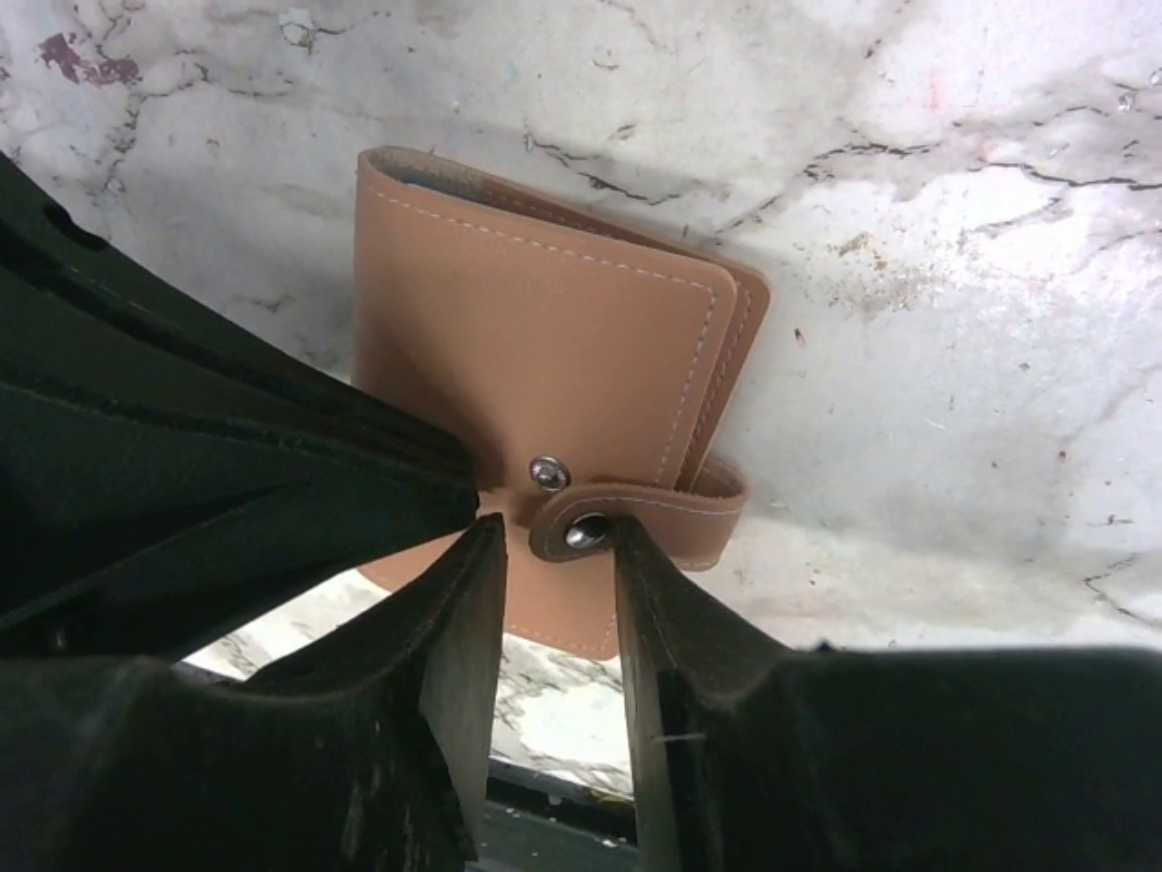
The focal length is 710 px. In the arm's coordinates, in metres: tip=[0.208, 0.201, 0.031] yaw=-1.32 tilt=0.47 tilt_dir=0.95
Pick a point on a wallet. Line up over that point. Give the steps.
Wallet: at (574, 344)
Going straight down, the gripper lands at: (558, 534)
Offset right in the image: about 0.005 m
Offset up in the image: about 0.042 m
Image right, in the arm's axes = (cos(yaw), sin(yaw)) = (cos(-1.32), sin(-1.32)) = (0.248, -0.969)
Image up, in the arm's axes = (-sin(yaw), cos(yaw)) = (0.969, 0.248)
Move = offset right * image right + offset up * image up = 0.005 * (0.248, -0.969) + 0.042 * (0.969, 0.248) = (0.042, 0.006) m
Goal = tip + move = (0.208, 0.201) + (0.042, 0.006) = (0.250, 0.207) m
Length of the move = sqrt(0.042^2 + 0.006^2) = 0.042 m
Lined up before moving (within 0.02 m)? 0.042 >= 0.02, so no
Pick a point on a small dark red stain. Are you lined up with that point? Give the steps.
Small dark red stain: at (111, 71)
Going straight down, the gripper lands at: (558, 534)
Offset right in the image: about -0.104 m
Offset up in the image: about 0.086 m
Image right, in the arm's axes = (cos(yaw), sin(yaw)) = (cos(-1.32), sin(-1.32)) = (0.248, -0.969)
Image up, in the arm's axes = (-sin(yaw), cos(yaw)) = (0.969, 0.248)
Move = offset right * image right + offset up * image up = -0.104 * (0.248, -0.969) + 0.086 * (0.969, 0.248) = (0.058, 0.122) m
Goal = tip + move = (0.208, 0.201) + (0.058, 0.122) = (0.266, 0.323) m
Length of the move = sqrt(0.058^2 + 0.122^2) = 0.135 m
Lined up (within 0.02 m)? 0.135 >= 0.02, so no
